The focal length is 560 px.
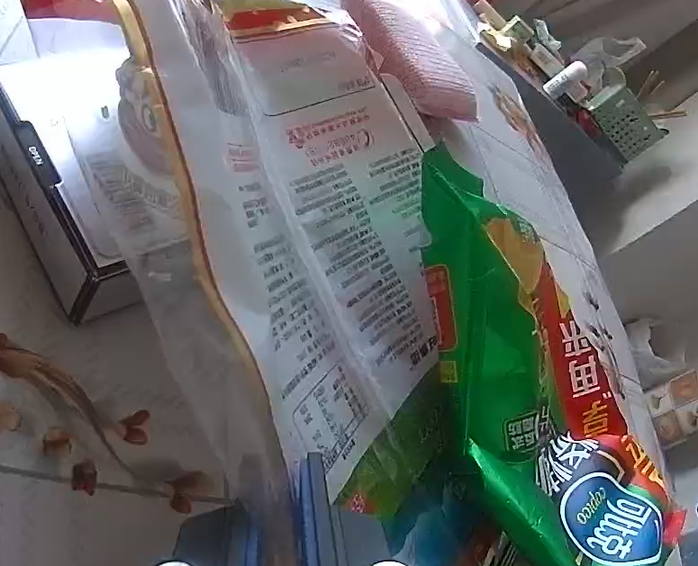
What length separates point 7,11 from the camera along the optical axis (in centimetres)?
17.8

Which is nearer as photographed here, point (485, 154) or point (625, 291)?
point (485, 154)

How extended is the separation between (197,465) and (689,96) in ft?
5.284

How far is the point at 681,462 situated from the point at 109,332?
192.6cm

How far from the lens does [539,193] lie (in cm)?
44.1

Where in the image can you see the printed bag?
(280,141)

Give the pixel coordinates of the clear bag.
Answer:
(244, 195)

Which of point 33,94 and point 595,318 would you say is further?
point 595,318

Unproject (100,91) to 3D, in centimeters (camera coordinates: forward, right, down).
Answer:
(15.0, -7.4, -6.0)

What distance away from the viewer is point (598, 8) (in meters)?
1.187

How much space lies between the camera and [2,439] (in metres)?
0.110

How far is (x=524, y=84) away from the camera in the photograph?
3.371 feet

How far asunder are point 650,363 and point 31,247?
5.662 feet

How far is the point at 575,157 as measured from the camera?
1.202 metres

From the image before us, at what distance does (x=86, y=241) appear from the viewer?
0.407 feet

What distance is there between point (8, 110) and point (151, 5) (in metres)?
0.056

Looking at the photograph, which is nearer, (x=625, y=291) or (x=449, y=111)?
(x=449, y=111)

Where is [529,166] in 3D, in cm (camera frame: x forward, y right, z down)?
(45.9, 15.7, -10.2)

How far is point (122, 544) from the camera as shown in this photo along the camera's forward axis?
11.7 cm
